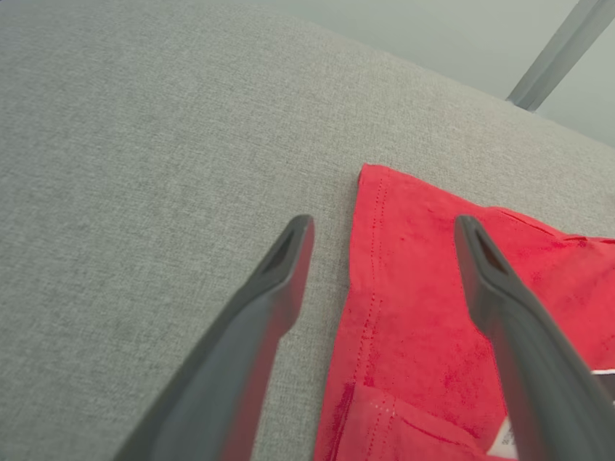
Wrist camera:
the spot at column 77, row 10 z-depth:
28.1 centimeters
distant one of the spot at column 77, row 80, the spot at column 284, row 258:
The spot at column 77, row 80
further back: the spot at column 112, row 279 or the spot at column 359, row 29:
The spot at column 359, row 29
depth to the spot at column 377, row 298:
17.5 centimeters
distance from the spot at column 284, row 258 to the spot at column 359, row 29:
64.5 centimeters
